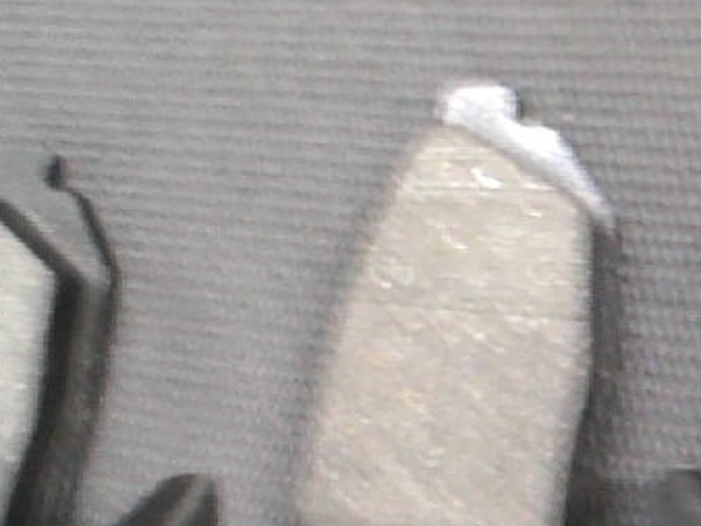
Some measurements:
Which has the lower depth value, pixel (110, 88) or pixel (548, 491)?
Pixel (548, 491).
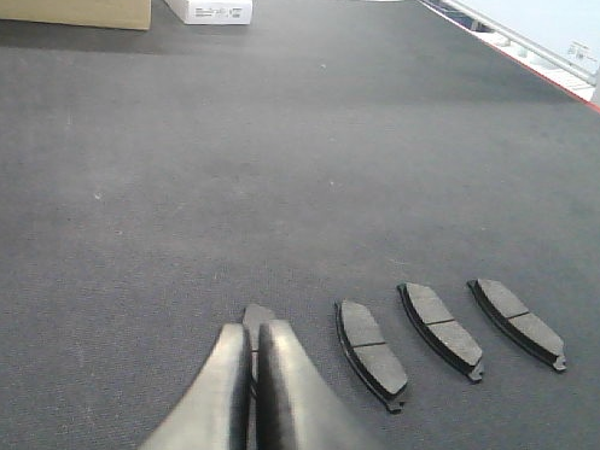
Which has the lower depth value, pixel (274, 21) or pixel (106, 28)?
Pixel (106, 28).
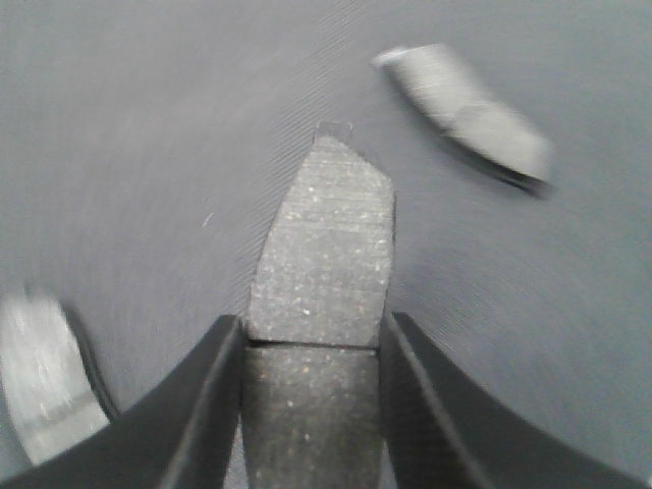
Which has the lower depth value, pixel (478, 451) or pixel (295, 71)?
Pixel (478, 451).
